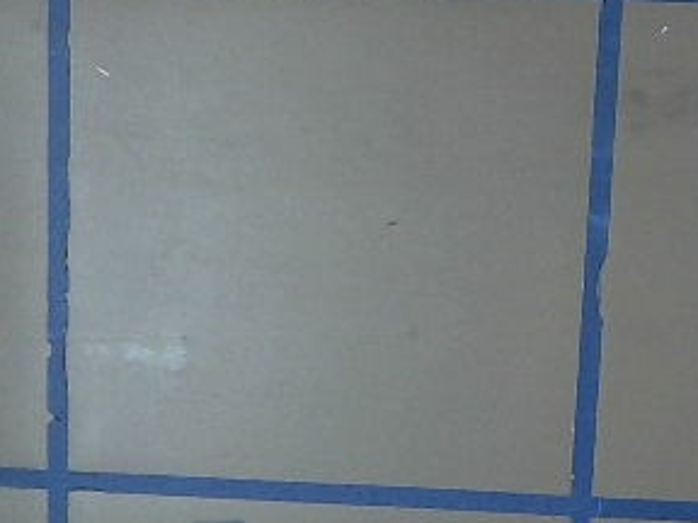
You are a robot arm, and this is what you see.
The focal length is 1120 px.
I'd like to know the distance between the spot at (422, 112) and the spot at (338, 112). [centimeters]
I'd say 3.8 cm.
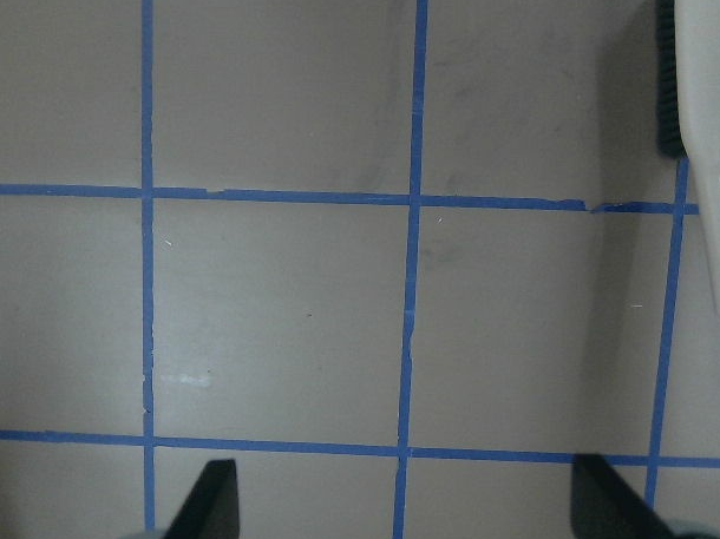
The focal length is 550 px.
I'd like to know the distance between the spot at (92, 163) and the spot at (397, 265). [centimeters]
I'd say 29.3 cm.
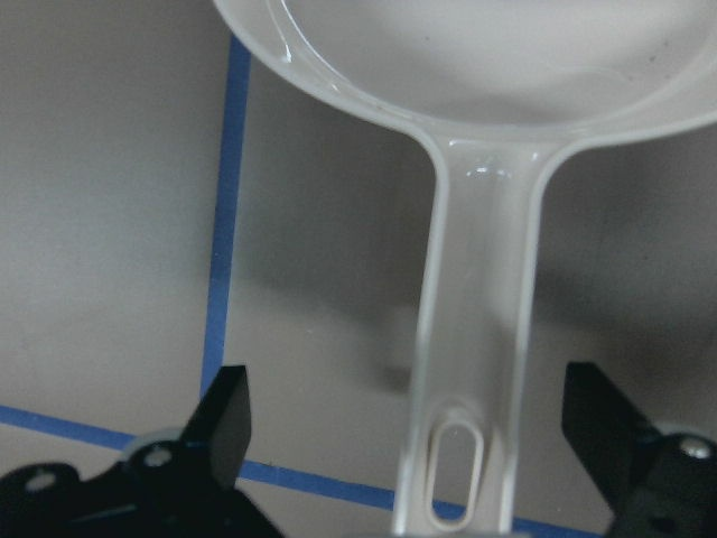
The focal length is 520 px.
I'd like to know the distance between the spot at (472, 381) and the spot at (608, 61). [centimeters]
I'd say 13.1 cm.
